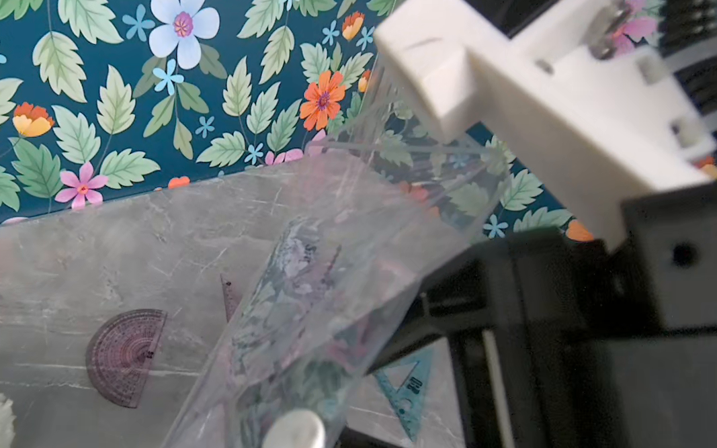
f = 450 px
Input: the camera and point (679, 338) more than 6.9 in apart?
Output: no
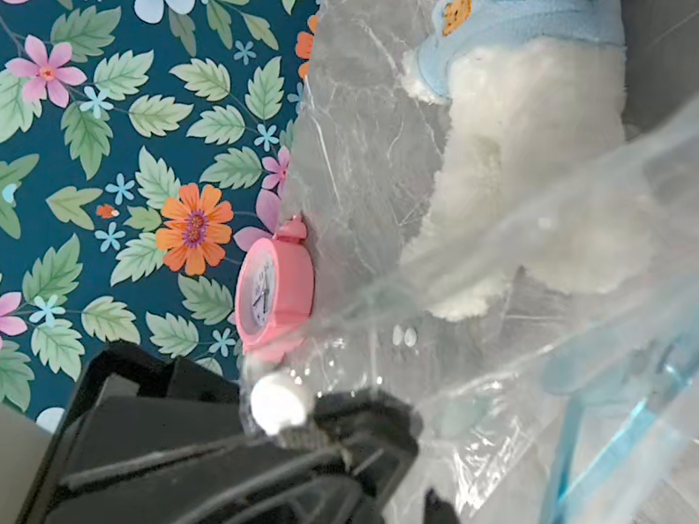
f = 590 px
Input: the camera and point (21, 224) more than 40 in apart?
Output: no
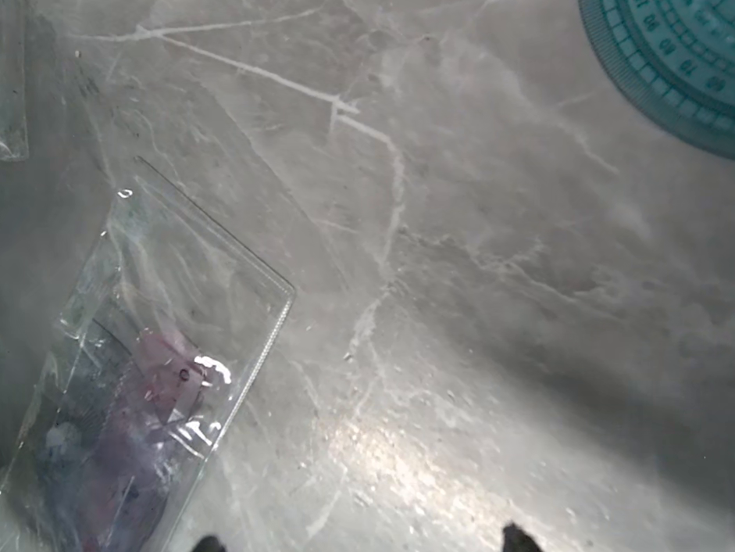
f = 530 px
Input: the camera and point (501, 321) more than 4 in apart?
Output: yes
